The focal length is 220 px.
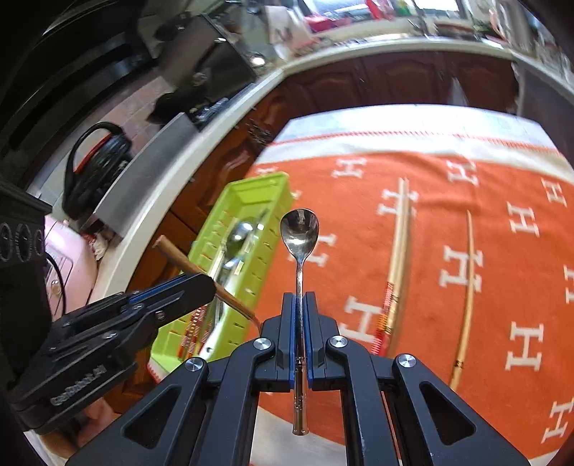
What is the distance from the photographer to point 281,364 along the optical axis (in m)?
0.07

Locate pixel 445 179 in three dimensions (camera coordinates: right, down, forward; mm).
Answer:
(197, -90, 235)

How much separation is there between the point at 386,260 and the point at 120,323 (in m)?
0.23

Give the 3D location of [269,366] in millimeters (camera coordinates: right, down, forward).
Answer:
(-10, 43, 70)

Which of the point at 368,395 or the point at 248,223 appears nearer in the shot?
the point at 368,395

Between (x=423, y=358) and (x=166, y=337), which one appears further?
(x=166, y=337)

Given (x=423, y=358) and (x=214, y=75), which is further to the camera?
(x=214, y=75)

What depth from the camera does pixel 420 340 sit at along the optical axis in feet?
0.53

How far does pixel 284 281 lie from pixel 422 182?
220 mm

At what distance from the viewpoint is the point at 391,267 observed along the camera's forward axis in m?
0.21

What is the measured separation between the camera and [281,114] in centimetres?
79.3

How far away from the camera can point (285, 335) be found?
83 millimetres

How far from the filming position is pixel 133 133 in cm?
70.3

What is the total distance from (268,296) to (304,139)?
0.34m

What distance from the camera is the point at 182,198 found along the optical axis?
1.471ft

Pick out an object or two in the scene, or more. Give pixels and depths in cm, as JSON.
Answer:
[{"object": "metal spoon", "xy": [299, 229], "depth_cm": 14.1}, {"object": "single chopstick", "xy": [470, 286], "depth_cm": 16.2}, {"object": "green tray", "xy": [272, 182], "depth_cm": 32.1}]

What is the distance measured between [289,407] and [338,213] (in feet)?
0.77

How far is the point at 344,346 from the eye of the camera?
75 millimetres
